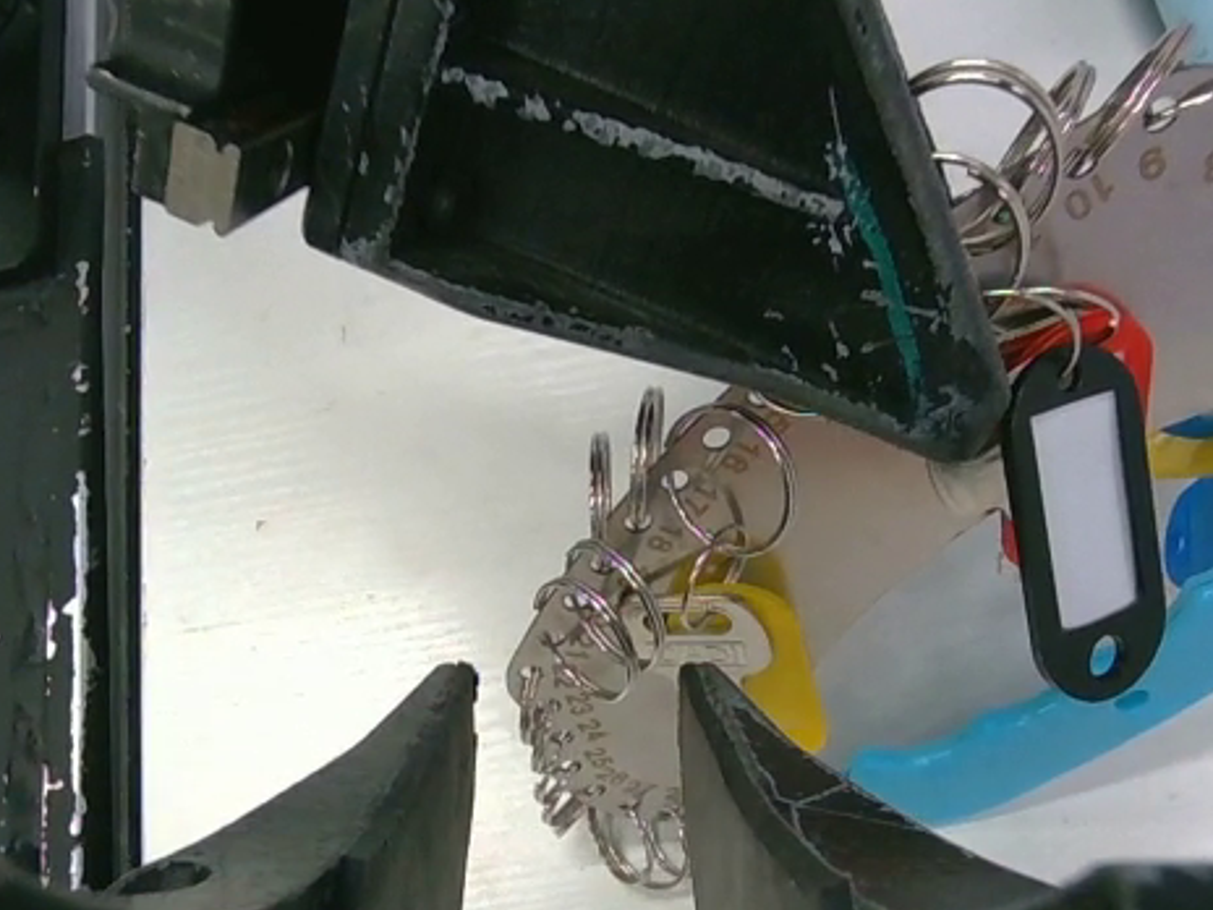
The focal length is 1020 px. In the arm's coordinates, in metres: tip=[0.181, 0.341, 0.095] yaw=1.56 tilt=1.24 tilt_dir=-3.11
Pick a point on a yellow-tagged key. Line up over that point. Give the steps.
Yellow-tagged key: pixel (759, 652)
Where the gripper would land: (595, 716)
Gap right in the image ≈ 0.027 m
Gap up in the image ≈ 0.007 m
Image right, in the arm's axes = (cos(yaw), sin(yaw)) = (cos(1.56), sin(1.56)) = (0.011, 1.000)
Image up, in the arm's axes = (-sin(yaw), cos(yaw)) = (-1.000, 0.011)
Move = gap right · image right + gap up · image up = 0.027 · (0.011, 1.000) + 0.007 · (-1.000, 0.011) = (-0.007, 0.027) m
Goal = tip + move = (0.181, 0.341) + (-0.007, 0.027) = (0.174, 0.368) m
Distance to move = √((-0.007)² + 0.027²) = 0.028 m
Lined up before the move (within 0.02 m)? 0.028 ≥ 0.02, so no
